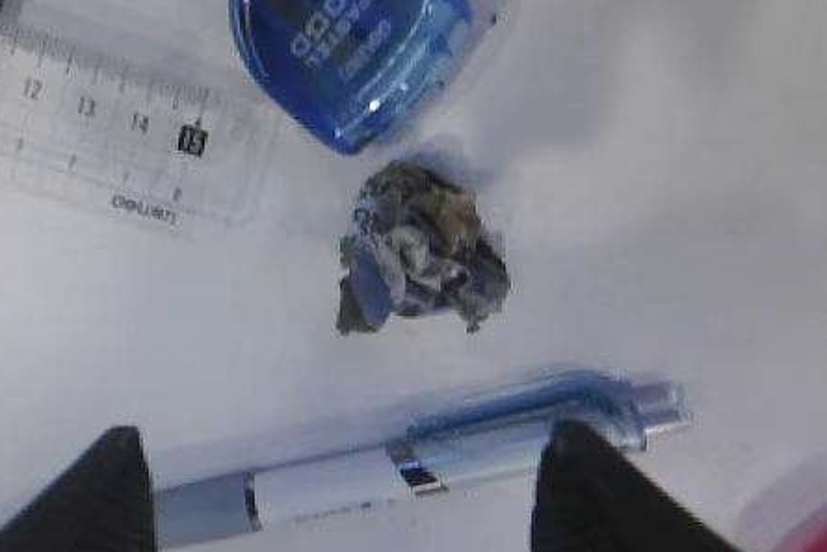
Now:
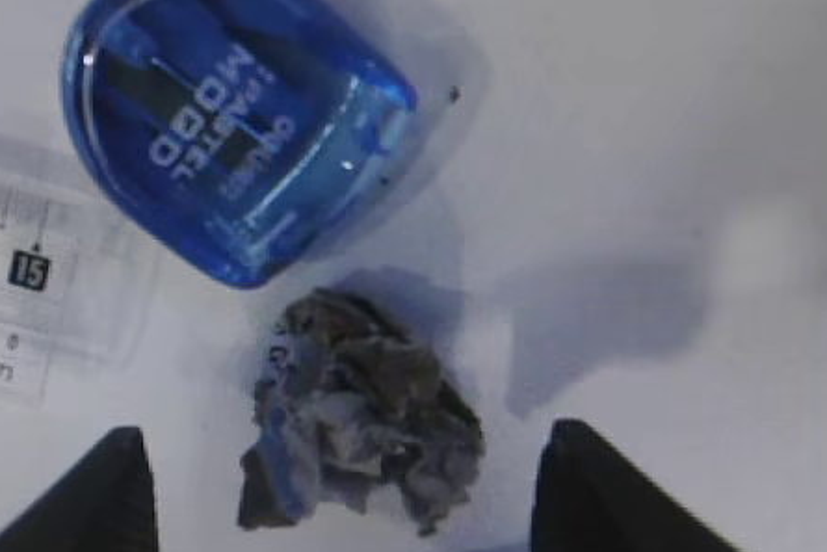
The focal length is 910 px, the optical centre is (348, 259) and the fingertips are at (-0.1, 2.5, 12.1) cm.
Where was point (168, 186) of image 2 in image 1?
[299, 73]
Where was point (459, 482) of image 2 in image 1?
[495, 298]
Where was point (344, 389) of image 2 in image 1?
[416, 226]
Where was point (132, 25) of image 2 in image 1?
out of view
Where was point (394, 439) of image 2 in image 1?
[450, 265]
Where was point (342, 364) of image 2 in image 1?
[413, 211]
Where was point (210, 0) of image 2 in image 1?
out of view
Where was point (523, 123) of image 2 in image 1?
[543, 40]
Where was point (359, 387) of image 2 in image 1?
[425, 229]
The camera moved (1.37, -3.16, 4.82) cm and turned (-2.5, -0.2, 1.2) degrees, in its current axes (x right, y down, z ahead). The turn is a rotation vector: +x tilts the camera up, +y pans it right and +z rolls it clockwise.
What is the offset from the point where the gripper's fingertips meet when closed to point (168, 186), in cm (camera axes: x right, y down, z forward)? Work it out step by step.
Same point in image 1: (299, 73)
Lens distortion: small
With the camera's turn undone = (299, 73) rotated by (2.5, 0.2, -1.2) degrees = (297, 32)
Parallax in y = 32 − 186 = -154 px
Pixels from centre = 32 − 259 = -227 px
Depth = (focal length × move down − pixels from centre × move ahead) / parallax = (910 × (-3.16) − (-227) × 4.82) / (-154) = (-2875.6 − (-1094.14)) / (-154) = -1781.46 / (-154) = 11.6 cm
Right of the camera = (x − centre x) × depth / focal length = (168 − 348) × 11.6 / 910 = -2.3 cm
Down from the camera = (y − centre y) × depth / focal length = (186 − 259) × 11.6 / 910 = -0.9 cm
Offset = (right, down, depth) − fingertips = (-2.3, -0.9, 11.6) − (-0.1, 2.5, 12.1) = (-2.2, -3.4, -0.5) cm
Between the fingers? no
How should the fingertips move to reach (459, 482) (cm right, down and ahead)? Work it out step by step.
Same point in image 1: (495, 298)
Lens distortion: small
With the camera's turn undone = (495, 298) rotated by (2.5, 0.2, -1.2) degrees = (499, 255)
Parallax in y = 255 − 482 = -227 px
Pixels from centre = 255 − 259 = -4 px
Depth = (focal length × move down − pixels from centre × move ahead) / parallax = (910 × (-3.16) − (-4) × 4.82) / (-227) = (-2875.6 − (-19.28)) / (-227) = -2856.32 / (-227) = 12.6 cm
Right of the camera = (x − centre x) × depth / focal length = (459 − 348) × 12.6 / 910 = 1.5 cm
Down from the camera = (y − centre y) × depth / focal length = (482 − 259) × 12.6 / 910 = 3.1 cm
Offset = (right, down, depth) − fingertips = (1.5, 3.1, 12.6) − (-0.1, 2.5, 12.1) = (1.6, 0.6, 0.5) cm
Between the fingers? yes
